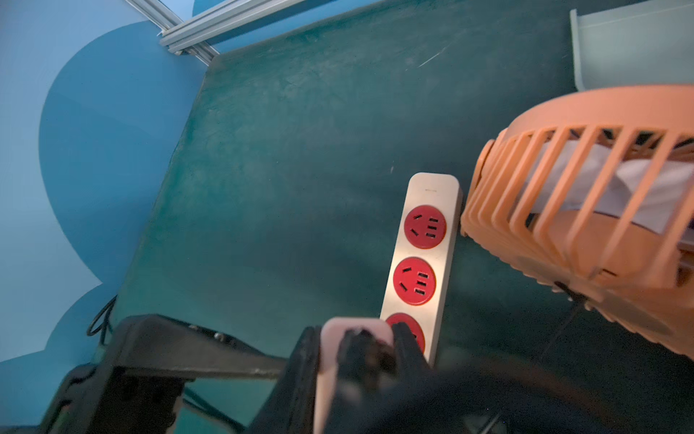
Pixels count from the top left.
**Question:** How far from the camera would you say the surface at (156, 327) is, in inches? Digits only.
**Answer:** 4.2

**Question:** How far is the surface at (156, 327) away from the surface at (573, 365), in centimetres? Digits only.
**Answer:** 25.7

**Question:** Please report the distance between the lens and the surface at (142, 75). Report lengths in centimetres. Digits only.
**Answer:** 54.3

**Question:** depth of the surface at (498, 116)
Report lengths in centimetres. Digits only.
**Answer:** 24.2

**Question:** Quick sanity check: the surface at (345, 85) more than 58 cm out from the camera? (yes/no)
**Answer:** No

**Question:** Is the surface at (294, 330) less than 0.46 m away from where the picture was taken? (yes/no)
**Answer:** Yes

